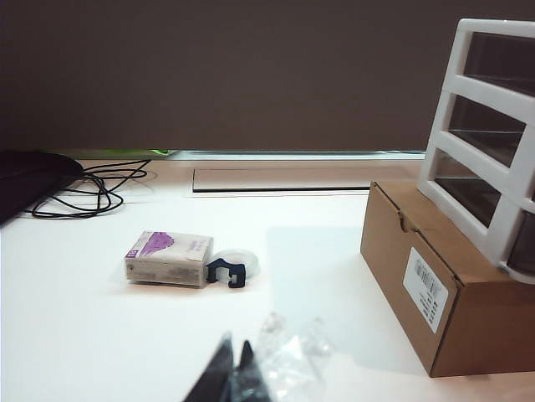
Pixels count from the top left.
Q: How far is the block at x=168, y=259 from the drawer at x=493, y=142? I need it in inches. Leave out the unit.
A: 12.2
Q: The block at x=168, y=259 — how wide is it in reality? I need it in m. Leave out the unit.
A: 0.081
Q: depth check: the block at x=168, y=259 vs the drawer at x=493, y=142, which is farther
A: block
